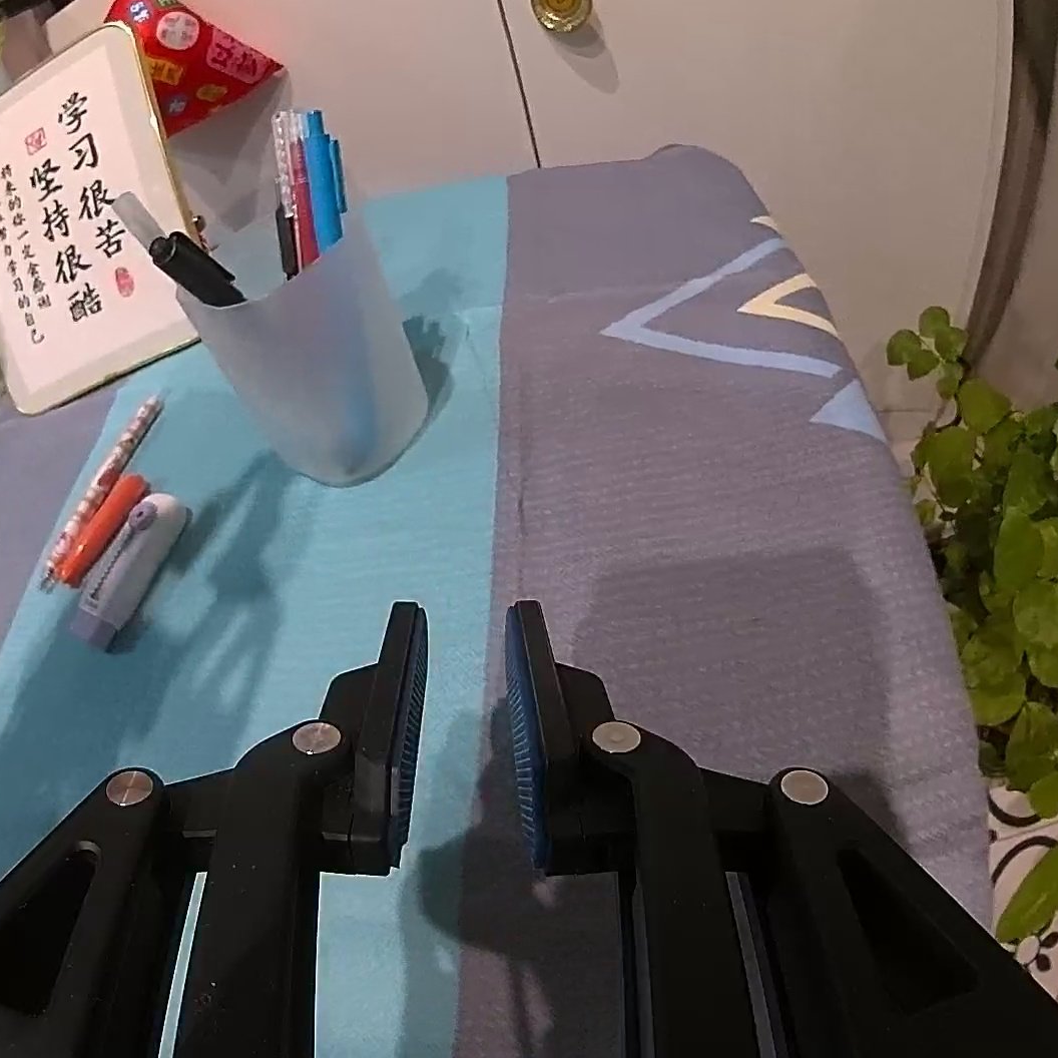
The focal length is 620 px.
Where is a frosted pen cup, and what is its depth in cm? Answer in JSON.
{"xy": [325, 376], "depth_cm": 21.3}
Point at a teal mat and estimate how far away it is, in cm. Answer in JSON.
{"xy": [373, 558], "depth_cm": 22.6}
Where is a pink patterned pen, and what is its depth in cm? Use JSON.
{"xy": [112, 466], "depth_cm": 29.8}
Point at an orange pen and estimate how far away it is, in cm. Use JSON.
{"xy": [99, 531], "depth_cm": 26.2}
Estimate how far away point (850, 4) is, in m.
0.37
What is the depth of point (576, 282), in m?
0.31
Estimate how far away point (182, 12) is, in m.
0.43
